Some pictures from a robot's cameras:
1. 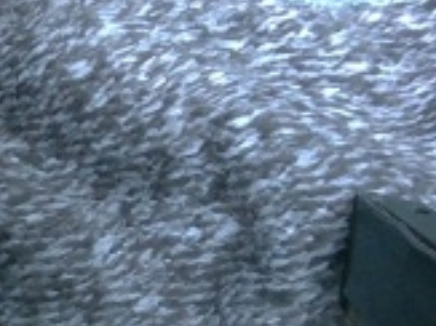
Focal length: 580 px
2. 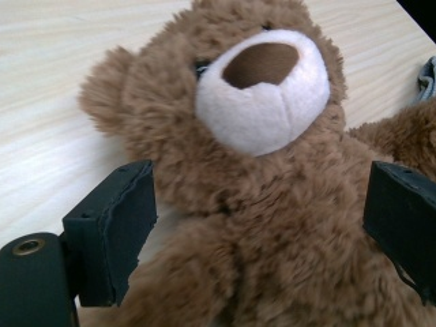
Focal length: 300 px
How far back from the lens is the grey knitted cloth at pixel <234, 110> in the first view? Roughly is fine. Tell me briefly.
4 inches, roughly.
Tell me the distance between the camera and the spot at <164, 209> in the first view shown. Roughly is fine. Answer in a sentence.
That's 4 inches.
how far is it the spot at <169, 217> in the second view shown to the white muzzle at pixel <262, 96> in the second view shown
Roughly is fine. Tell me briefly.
Close to 4 inches.
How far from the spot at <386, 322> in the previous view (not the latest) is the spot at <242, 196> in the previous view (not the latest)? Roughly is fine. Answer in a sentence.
It's about 1 inch.
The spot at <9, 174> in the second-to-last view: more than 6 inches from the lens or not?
no
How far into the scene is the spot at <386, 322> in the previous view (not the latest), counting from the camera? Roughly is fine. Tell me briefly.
Roughly 3 inches.
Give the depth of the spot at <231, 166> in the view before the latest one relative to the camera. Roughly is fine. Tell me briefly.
About 4 inches from the camera.
